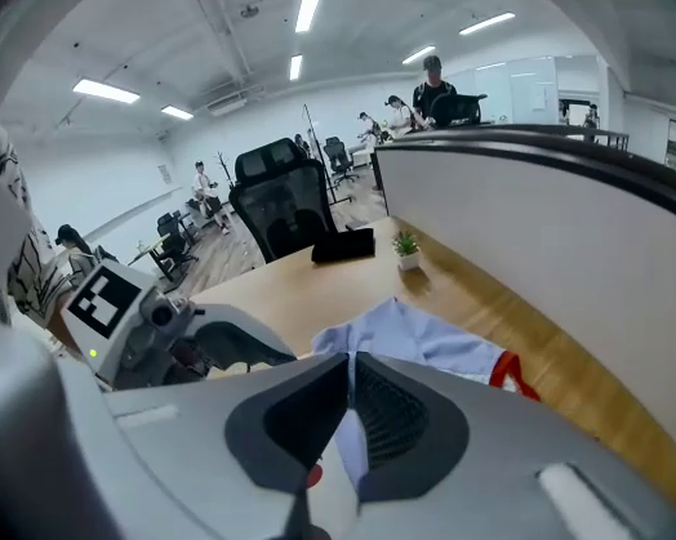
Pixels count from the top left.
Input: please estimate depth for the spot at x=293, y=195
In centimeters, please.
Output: Approx. 100.2 centimeters.
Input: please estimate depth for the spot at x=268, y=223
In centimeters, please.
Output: Approx. 102.3 centimeters.
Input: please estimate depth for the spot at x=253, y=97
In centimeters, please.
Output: Approx. 375.4 centimeters.
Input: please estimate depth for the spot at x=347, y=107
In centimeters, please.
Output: Approx. 413.0 centimeters.
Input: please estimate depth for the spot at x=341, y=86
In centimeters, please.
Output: Approx. 389.1 centimeters.
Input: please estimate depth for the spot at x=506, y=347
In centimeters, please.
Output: Approx. 22.2 centimeters.
